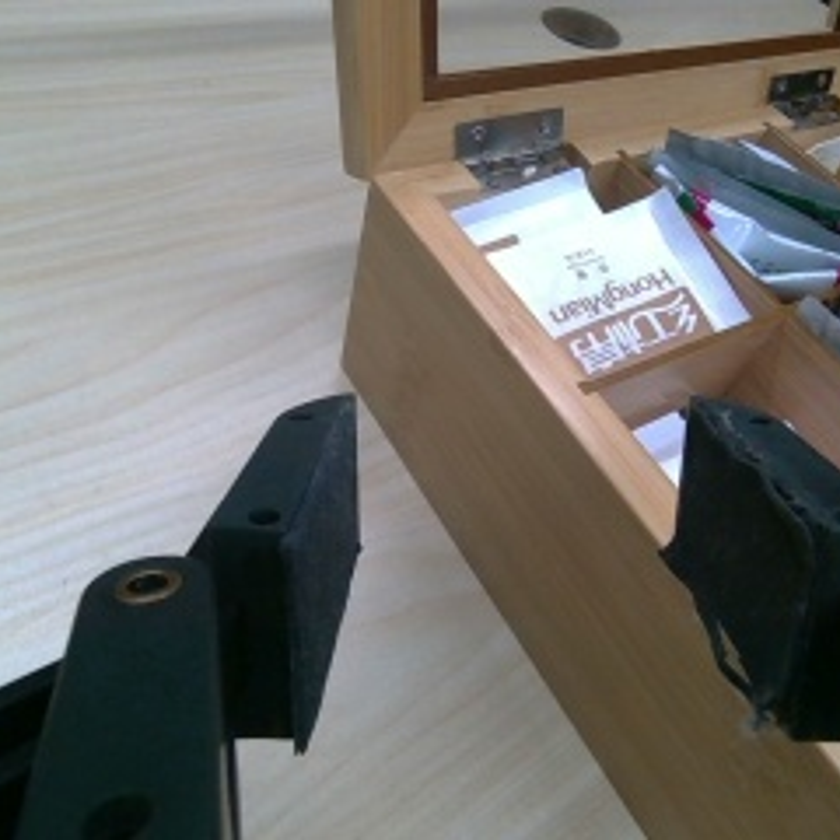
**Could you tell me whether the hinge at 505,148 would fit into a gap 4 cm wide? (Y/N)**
Y

